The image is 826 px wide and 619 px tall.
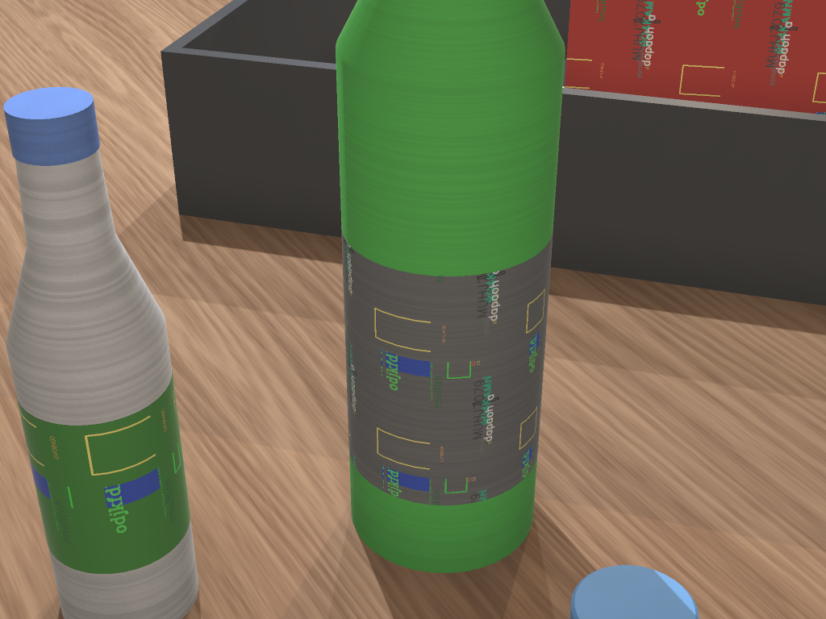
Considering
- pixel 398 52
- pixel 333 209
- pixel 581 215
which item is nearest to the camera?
pixel 398 52

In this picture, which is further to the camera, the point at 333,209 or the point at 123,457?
the point at 333,209

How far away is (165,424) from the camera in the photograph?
473mm

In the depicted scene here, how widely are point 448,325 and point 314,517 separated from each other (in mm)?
151

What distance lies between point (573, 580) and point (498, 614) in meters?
0.041

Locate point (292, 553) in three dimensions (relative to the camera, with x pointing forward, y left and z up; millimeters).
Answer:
(555, 56, -113)

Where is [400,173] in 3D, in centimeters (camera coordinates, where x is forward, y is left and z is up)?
(44.6, 0.5, 5.0)

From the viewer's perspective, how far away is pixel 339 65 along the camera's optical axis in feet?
1.484

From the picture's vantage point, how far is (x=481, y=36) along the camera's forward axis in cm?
42.4

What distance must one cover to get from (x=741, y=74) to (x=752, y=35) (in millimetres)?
34

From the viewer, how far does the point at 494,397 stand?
0.499 meters

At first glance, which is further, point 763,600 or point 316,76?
point 316,76

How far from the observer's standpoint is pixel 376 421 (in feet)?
1.687

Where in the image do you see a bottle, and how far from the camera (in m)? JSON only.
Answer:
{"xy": [93, 380], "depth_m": 0.439}

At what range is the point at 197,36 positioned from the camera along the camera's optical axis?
0.814m

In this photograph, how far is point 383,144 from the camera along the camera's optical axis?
444mm

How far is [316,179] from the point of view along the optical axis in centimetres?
80.4

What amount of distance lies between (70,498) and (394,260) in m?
0.157
